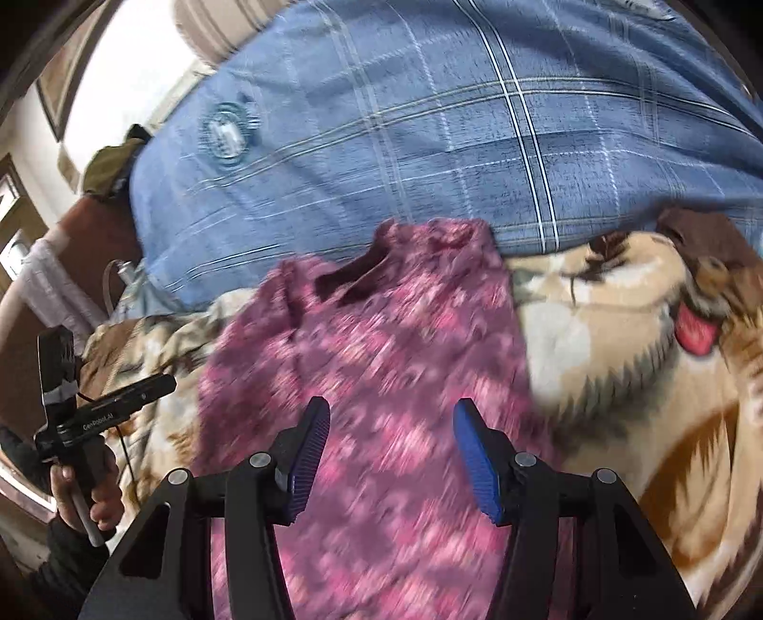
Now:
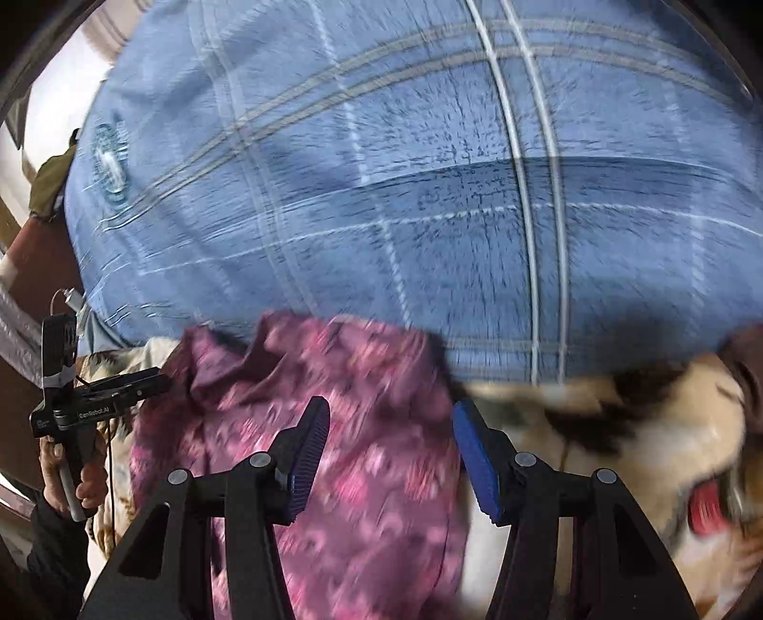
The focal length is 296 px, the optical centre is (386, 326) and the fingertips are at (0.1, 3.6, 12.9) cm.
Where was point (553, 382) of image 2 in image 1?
[555, 248]
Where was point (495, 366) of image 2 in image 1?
[522, 239]
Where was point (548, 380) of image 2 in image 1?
[551, 246]
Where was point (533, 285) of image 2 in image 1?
[533, 193]
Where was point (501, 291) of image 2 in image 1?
[519, 197]
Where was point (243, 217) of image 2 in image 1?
[368, 168]
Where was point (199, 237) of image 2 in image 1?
[326, 182]
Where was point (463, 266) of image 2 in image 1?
[500, 186]
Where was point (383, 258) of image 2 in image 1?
[459, 187]
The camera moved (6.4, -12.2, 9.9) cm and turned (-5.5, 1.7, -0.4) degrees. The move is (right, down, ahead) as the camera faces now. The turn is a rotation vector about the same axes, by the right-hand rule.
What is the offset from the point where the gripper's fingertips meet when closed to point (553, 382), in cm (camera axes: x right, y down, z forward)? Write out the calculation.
In image 1: (555, 248)
Lens distortion: too large to triangulate
Depth by eye ≈ 13.5 cm
Right of the camera ≈ 8.8 cm
Down from the camera ≈ 2.9 cm
Offset = (right, down, depth) − fingertips = (8.8, 2.9, 13.5) − (0.1, 3.6, 12.9) = (8.7, -0.7, 0.6) cm
Between the fingers? no
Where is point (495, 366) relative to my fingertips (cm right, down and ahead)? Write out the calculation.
In image 1: (522, 239)
Lens distortion: too large to triangulate
Depth by eye ≈ 14.3 cm
Right of the camera ≈ 5.6 cm
Down from the camera ≈ 2.0 cm
Offset = (right, down, depth) − fingertips = (5.6, 2.0, 14.3) − (0.1, 3.6, 12.9) = (5.5, -1.6, 1.4) cm
Between the fingers? no
